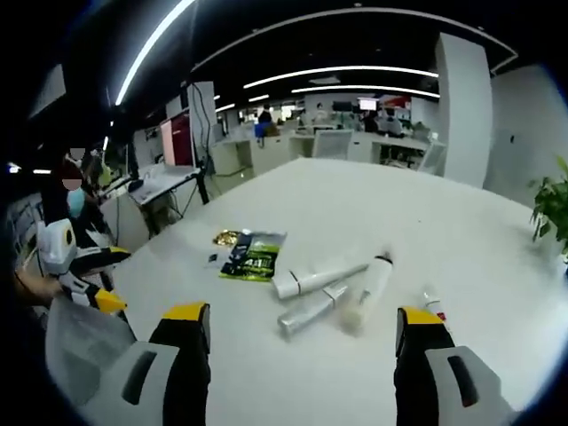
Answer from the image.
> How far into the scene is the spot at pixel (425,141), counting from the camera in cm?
260.6 centimetres.
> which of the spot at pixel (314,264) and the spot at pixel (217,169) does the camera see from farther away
The spot at pixel (217,169).
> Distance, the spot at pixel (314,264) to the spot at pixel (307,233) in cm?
13.5 centimetres.
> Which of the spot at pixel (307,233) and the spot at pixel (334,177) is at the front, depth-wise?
The spot at pixel (307,233).
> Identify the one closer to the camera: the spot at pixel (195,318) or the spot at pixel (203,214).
The spot at pixel (195,318).
